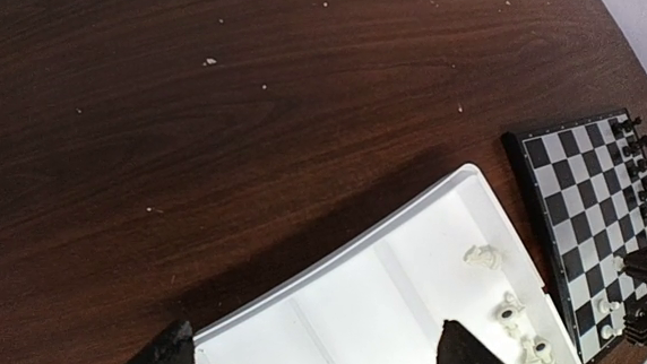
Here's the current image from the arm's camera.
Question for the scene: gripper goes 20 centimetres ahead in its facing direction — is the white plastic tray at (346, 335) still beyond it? No.
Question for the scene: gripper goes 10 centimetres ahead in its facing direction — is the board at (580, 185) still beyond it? Yes.
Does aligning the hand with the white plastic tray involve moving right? Yes.
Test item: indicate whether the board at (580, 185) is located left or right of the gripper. Right.
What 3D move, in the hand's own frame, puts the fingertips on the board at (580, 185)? Right by 30.0 centimetres, then down by 10.3 centimetres, then forward by 24.8 centimetres.
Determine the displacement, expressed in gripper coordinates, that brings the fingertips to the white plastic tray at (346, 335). Right by 2.4 centimetres, then down by 15.8 centimetres, then forward by 12.2 centimetres.
